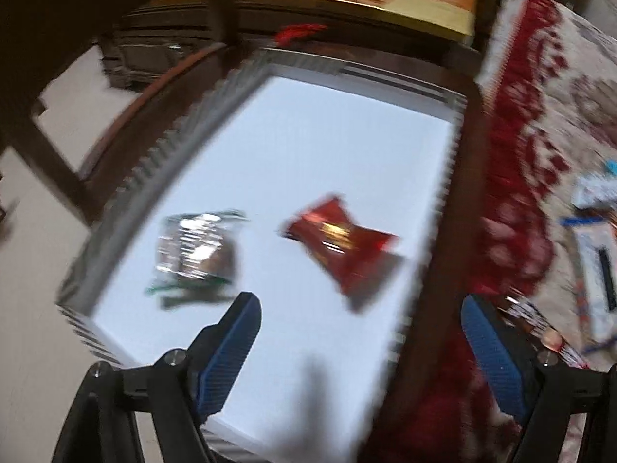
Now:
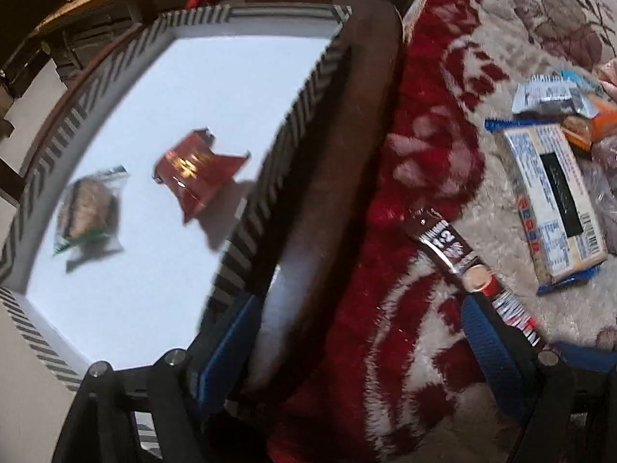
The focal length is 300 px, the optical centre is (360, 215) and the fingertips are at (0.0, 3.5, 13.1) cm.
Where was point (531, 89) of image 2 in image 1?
[590, 186]
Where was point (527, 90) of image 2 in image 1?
[586, 186]
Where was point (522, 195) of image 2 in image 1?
[581, 279]
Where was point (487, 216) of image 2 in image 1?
[552, 293]
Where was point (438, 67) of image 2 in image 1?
[514, 153]
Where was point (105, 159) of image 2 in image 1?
[209, 193]
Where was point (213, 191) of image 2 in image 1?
[370, 266]
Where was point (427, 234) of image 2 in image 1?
[514, 308]
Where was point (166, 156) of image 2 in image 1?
[305, 216]
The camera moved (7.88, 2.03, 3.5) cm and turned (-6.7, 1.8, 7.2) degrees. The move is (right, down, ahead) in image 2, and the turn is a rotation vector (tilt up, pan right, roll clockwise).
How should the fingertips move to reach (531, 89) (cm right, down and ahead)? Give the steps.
In image 1: (590, 186)
Lens distortion: too large to triangulate
Depth by eye ≈ 21.5 cm
Right of the camera ≈ 15.0 cm
Down from the camera ≈ -11.1 cm
From the fingertips = (right, down, depth) − fingertips = (15.0, -11.1, 21.5) − (0.0, 3.5, 13.1) = (15.0, -14.6, 8.4) cm
Between the fingers? no
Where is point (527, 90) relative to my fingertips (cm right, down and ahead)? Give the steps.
In image 1: (586, 186)
Lens distortion: too large to triangulate
Depth by eye ≈ 21.9 cm
Right of the camera ≈ 14.8 cm
Down from the camera ≈ -11.1 cm
From the fingertips = (right, down, depth) − fingertips = (14.8, -11.1, 21.9) − (0.0, 3.5, 13.1) = (14.8, -14.6, 8.8) cm
Between the fingers? no
